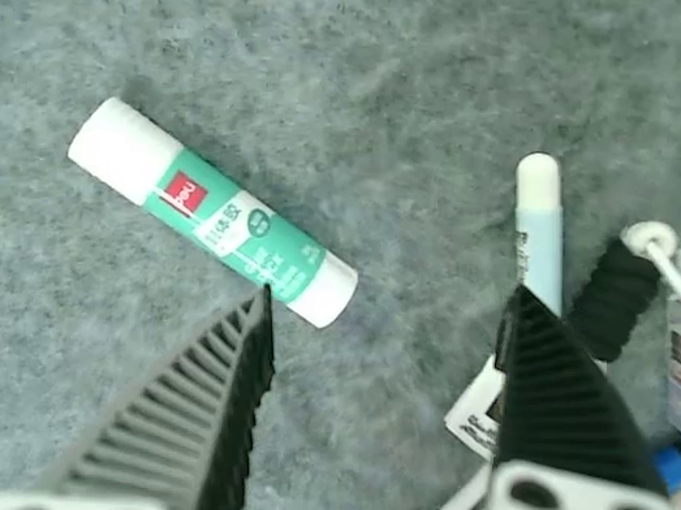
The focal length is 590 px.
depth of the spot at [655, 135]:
17.1 centimeters.
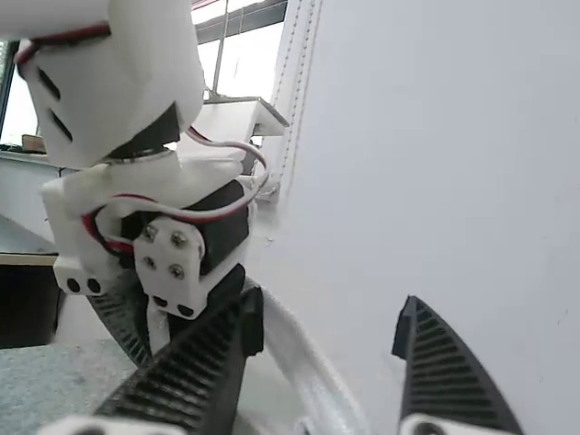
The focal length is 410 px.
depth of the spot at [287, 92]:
64.8 centimeters.
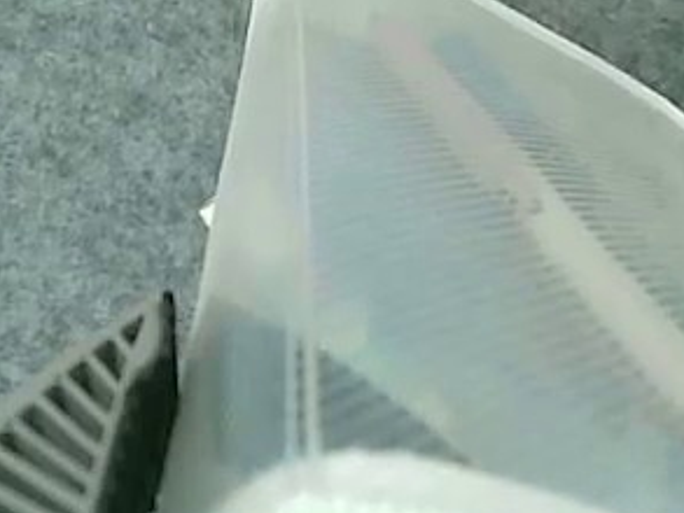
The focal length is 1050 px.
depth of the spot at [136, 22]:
24.9 centimeters.
